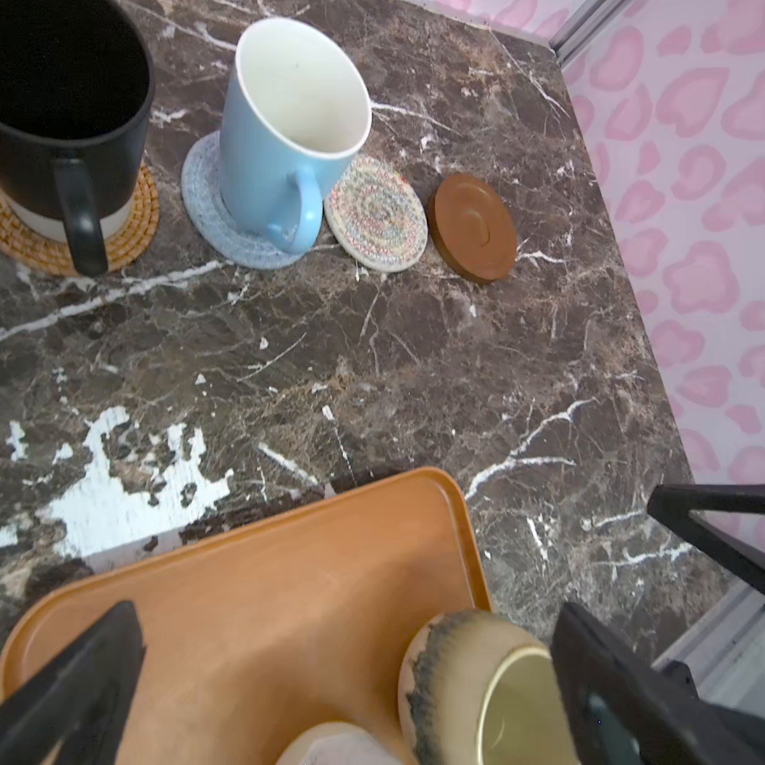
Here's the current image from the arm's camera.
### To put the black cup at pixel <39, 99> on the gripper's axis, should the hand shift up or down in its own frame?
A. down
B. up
B

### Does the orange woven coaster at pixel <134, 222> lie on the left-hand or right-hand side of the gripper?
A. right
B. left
B

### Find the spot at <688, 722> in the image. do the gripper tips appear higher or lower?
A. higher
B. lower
A

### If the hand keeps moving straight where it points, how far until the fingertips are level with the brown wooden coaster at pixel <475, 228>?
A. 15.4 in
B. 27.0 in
A

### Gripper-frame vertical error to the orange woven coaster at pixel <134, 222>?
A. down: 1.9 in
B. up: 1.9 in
B

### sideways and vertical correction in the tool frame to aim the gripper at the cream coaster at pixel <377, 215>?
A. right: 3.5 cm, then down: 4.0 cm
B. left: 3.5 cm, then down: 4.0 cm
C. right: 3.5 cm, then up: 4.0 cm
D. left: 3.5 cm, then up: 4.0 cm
C

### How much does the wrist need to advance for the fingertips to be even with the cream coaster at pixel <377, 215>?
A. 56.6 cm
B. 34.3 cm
B

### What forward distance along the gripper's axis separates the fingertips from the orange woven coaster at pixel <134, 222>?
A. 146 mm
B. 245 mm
B

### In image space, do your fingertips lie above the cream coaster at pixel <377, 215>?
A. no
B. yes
A

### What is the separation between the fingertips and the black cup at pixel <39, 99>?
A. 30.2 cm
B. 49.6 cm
A

